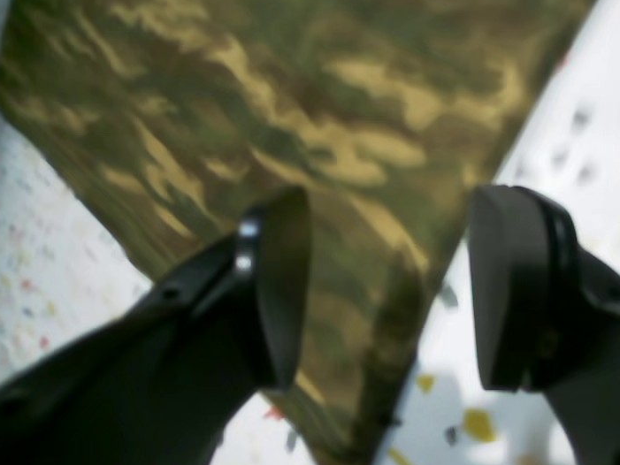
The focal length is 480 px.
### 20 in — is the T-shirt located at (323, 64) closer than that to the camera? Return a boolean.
True

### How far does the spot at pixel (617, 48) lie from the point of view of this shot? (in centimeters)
14

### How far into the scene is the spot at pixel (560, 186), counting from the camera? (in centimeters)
14

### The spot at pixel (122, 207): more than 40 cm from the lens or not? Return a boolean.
False

